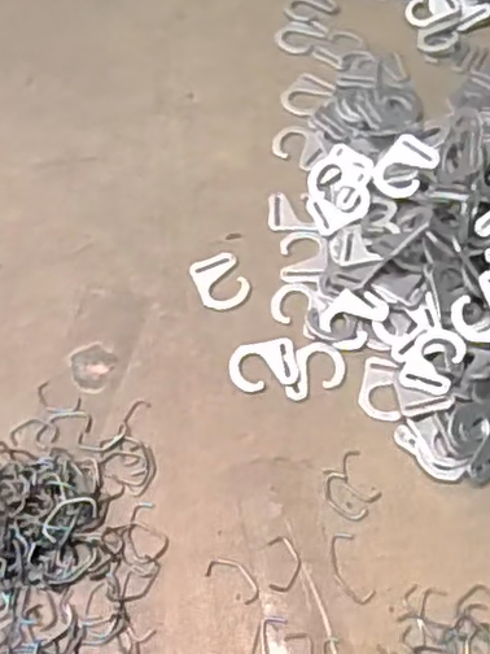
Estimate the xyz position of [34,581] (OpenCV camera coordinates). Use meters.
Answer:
(-0.123, 0.149, 0.454)

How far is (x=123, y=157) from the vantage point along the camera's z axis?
62.0 cm

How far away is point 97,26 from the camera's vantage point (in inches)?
27.63

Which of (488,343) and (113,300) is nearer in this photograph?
(488,343)

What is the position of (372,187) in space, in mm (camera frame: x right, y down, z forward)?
(93, -101, 573)

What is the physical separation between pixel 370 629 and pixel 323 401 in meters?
0.14

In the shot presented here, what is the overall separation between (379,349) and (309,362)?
0.05 metres

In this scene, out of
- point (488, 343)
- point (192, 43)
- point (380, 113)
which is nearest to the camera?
point (488, 343)

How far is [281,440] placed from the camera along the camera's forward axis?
49.6 centimetres

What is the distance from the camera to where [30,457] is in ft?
1.61

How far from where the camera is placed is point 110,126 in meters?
0.64

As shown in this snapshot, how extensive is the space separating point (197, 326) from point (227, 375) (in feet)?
0.15

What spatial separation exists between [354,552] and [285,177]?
29.2 centimetres

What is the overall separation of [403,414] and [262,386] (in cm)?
9.3

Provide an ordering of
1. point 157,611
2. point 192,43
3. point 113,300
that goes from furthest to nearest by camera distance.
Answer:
point 192,43 > point 113,300 > point 157,611

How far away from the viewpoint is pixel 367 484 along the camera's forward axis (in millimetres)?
479

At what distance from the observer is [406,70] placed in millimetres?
661

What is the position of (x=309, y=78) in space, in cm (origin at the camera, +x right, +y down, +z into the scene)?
(5.3, -20.4, 65.8)

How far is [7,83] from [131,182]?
163 millimetres

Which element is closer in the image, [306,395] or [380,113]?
[306,395]

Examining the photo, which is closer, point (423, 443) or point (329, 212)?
point (423, 443)

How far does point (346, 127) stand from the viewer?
24.49 inches

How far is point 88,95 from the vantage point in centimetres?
66.0
